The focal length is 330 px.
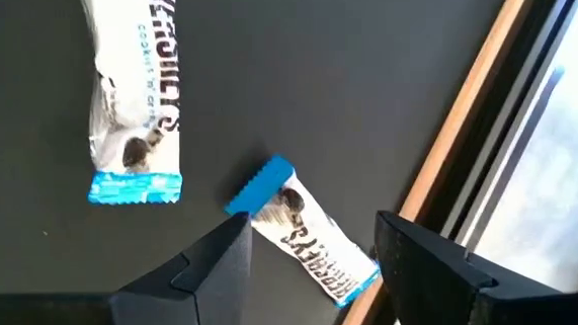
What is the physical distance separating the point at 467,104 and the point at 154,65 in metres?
0.17

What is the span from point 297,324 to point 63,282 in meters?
0.11

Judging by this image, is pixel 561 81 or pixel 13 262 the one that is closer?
pixel 13 262

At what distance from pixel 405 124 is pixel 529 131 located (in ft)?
0.29

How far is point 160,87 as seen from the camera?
11.4cm

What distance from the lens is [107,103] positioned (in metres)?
0.11

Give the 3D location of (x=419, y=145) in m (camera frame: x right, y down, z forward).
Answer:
(0.074, -0.010, 0.185)

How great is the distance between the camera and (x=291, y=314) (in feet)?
0.56

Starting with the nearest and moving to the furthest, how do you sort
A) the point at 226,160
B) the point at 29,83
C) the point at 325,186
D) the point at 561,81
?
the point at 29,83 < the point at 226,160 < the point at 325,186 < the point at 561,81

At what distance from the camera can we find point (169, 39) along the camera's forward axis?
114 millimetres

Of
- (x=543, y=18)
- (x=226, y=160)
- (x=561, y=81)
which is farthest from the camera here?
(x=561, y=81)

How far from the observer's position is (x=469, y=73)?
0.19 meters

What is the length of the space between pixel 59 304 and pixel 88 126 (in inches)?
4.11

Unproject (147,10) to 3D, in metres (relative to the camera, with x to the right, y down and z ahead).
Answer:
(-0.048, -0.051, 0.110)

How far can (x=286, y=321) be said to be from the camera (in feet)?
0.56

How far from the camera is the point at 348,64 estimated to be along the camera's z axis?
159 millimetres

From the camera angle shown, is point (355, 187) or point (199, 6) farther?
point (355, 187)

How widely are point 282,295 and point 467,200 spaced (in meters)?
0.12

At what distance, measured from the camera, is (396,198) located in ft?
0.61

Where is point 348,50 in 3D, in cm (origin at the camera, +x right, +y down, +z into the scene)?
(2.8, -5.4, 15.7)

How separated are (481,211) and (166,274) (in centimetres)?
18.5

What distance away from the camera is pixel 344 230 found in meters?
0.17

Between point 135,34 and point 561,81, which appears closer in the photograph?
point 135,34
